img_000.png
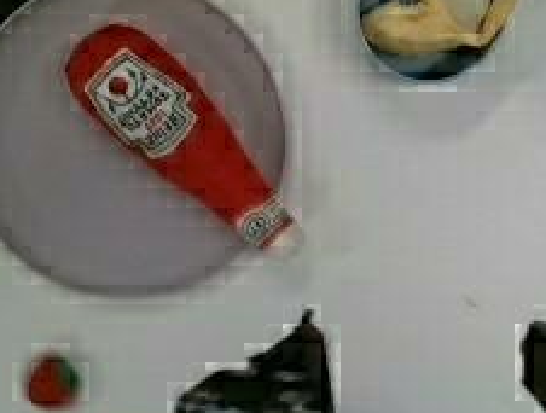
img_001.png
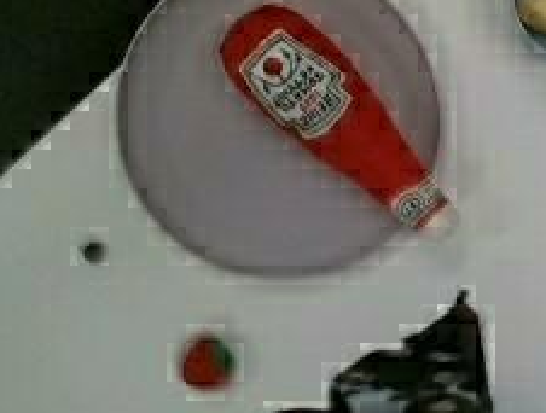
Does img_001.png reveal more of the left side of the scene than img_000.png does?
yes
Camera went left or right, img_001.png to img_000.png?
right
